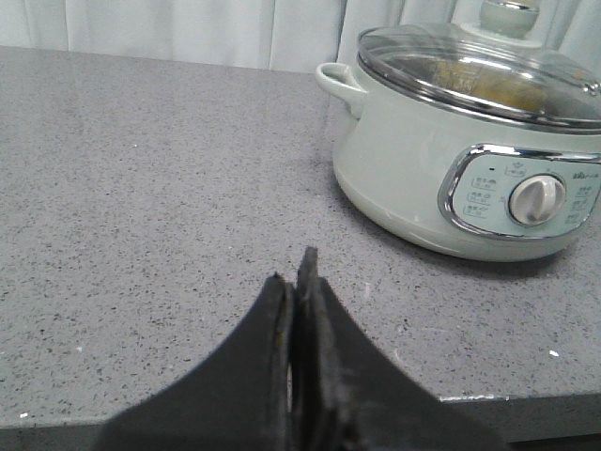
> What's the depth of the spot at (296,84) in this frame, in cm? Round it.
Maybe 75 cm.
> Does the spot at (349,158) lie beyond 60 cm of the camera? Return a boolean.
false
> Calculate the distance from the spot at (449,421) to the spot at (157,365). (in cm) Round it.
Roughly 25 cm.
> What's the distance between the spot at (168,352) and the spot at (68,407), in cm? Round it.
About 6 cm.
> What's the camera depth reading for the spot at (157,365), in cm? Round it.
That's 28 cm.
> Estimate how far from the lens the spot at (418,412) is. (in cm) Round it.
About 6 cm.
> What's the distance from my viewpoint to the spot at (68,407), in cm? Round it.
Close to 25 cm.
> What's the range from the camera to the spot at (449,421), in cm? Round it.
Somewhere near 6 cm.
